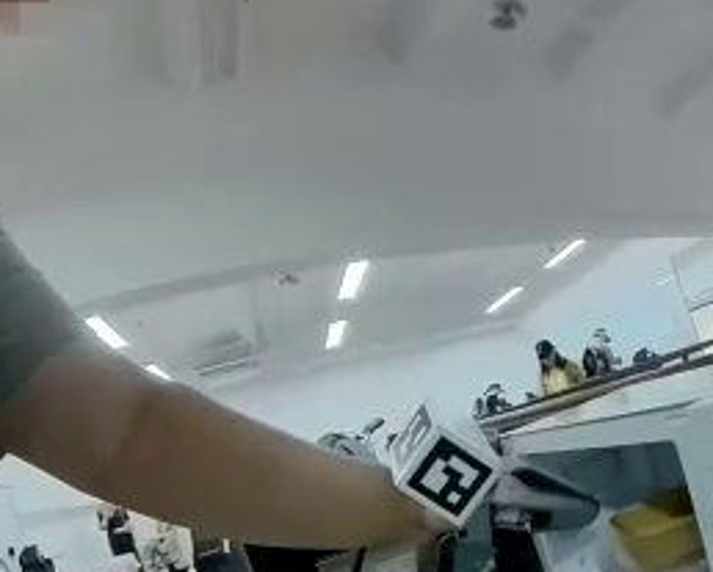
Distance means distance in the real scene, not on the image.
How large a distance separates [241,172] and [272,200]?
0.865 ft

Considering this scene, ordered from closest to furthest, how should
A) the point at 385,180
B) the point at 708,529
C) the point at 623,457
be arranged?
the point at 708,529
the point at 623,457
the point at 385,180

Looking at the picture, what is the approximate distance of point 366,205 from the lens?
2.902 meters

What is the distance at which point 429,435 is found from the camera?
31.9cm

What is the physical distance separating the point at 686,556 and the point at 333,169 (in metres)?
2.886

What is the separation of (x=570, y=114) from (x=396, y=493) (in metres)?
4.112

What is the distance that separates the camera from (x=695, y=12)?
2628 millimetres

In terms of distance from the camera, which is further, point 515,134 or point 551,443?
point 515,134

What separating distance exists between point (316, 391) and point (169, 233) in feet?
15.614

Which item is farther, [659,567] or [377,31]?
[377,31]

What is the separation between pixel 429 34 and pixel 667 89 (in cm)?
259.7

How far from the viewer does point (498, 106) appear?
3.388 meters

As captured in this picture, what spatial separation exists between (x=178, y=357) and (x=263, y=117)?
16.087ft

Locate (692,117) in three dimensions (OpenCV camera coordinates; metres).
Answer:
(3.495, -2.192, 3.721)

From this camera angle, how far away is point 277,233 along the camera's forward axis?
8.967ft

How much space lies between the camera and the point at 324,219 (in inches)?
110.92

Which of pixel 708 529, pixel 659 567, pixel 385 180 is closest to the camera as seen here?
pixel 708 529

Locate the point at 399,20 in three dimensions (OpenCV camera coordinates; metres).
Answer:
(0.164, -1.855, 2.913)

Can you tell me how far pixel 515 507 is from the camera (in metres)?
0.305

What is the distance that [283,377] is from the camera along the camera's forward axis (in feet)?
22.974

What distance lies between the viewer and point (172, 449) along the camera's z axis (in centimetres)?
31.5

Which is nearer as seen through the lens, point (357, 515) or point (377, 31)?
point (357, 515)

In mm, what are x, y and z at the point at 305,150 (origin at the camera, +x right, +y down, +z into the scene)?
(-354, -873, 2941)
